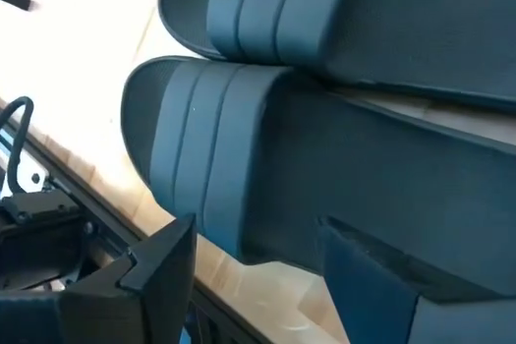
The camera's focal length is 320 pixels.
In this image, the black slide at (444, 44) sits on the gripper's right.
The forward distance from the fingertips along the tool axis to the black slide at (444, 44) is 0.041 m.
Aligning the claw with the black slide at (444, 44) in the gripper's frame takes 0.077 m to the right and 0.060 m up.
